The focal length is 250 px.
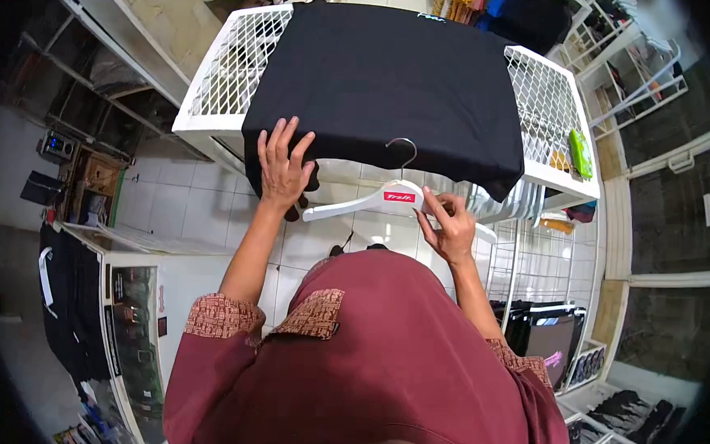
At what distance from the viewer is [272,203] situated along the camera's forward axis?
17.13 inches

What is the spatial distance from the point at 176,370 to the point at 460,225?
1.494ft

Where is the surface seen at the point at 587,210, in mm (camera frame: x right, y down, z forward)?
(1099, -46, 790)

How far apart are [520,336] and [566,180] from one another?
0.55 metres

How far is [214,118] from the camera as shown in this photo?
15.82 inches

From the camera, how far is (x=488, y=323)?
0.39 metres

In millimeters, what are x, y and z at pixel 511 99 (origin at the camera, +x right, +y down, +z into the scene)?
(316, -244, 384)

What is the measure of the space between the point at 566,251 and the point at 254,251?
9.953 ft

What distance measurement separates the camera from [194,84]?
406 millimetres

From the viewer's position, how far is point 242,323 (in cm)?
32.5

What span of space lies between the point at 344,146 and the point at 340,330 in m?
0.28

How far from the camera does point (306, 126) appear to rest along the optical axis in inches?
15.38

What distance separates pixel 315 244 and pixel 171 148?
1.36m

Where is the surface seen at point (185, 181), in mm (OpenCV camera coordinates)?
(-1217, -285, 1468)

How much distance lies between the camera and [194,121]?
1.319ft

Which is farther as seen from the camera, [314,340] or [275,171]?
[275,171]

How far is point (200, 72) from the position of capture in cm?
41.0

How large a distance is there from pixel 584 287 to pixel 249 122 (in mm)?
1805

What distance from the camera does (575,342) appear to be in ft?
2.38

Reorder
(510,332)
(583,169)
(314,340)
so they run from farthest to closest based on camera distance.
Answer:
(510,332) > (583,169) > (314,340)

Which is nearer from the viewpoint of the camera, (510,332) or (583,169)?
(583,169)

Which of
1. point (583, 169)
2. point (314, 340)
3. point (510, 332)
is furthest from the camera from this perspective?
point (510, 332)
